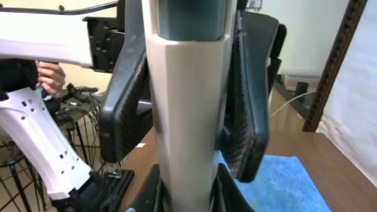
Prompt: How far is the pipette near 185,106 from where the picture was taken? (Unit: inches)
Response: 2.3

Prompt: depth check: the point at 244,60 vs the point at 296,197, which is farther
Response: point at 296,197

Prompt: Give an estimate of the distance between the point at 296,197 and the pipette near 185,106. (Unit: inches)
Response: 24.2

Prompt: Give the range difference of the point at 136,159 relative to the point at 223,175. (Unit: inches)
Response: 23.2

